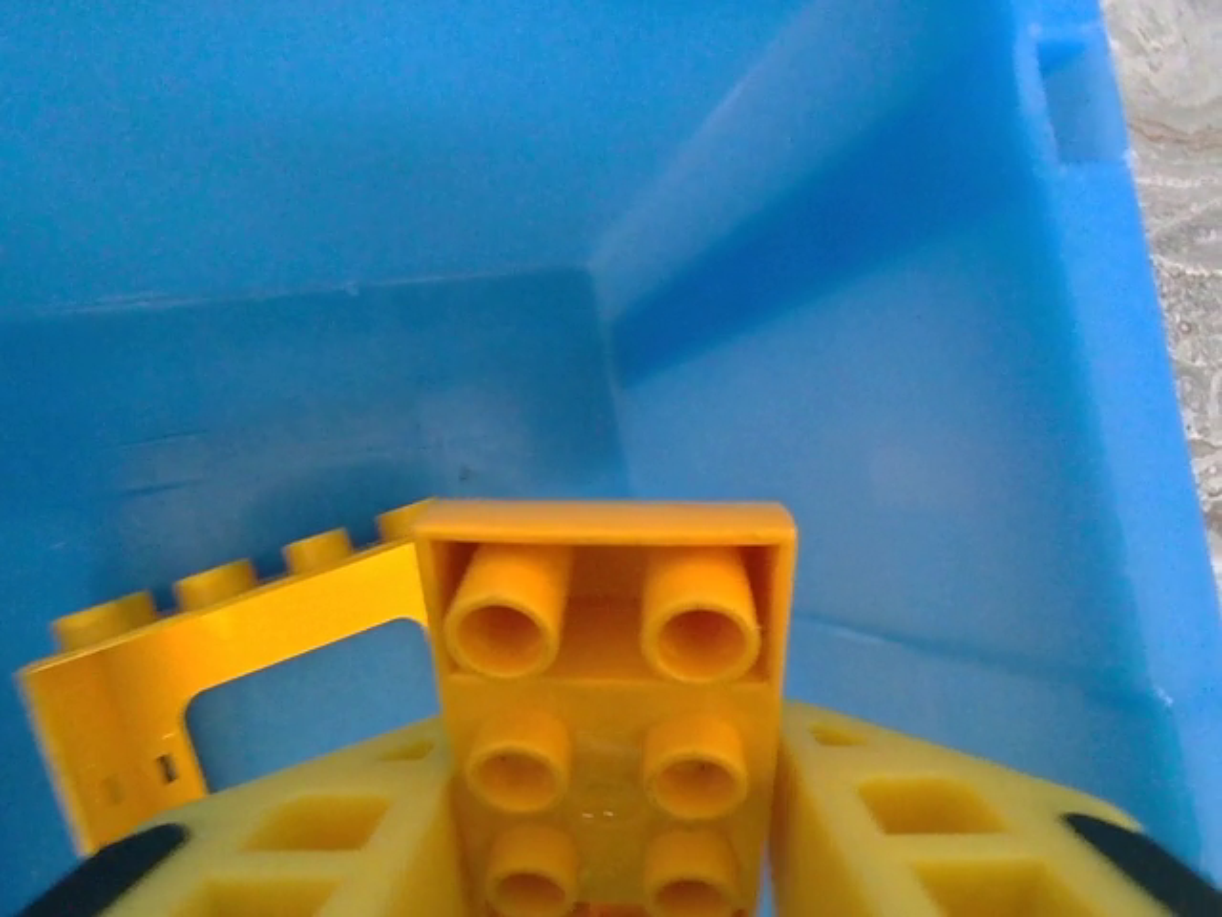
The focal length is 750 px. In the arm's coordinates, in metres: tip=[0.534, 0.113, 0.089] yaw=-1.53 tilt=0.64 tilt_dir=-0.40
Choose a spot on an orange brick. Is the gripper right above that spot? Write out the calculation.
Orange brick: at (608, 669)
Going straight down, the gripper lands at: (622, 741)
Error right in the picture: about -0.010 m
Error up in the picture: about 0.012 m
Picture right, in the arm's axes = (cos(yaw), sin(yaw)) = (cos(-1.53), sin(-1.53)) = (0.041, -0.999)
Picture up, in the arm's axes = (-sin(yaw), cos(yaw)) = (0.999, 0.041)
Move = error right * picture right + error up * picture up = -0.010 * (0.041, -0.999) + 0.012 * (0.999, 0.041) = (0.012, 0.010) m
New position = tip + move = (0.534, 0.113) + (0.012, 0.010) = (0.546, 0.123) m
Length of the move = sqrt(0.012^2 + 0.010^2) = 0.016 m
Lined up (within 0.02 m)? 0.016 < 0.02, so yes
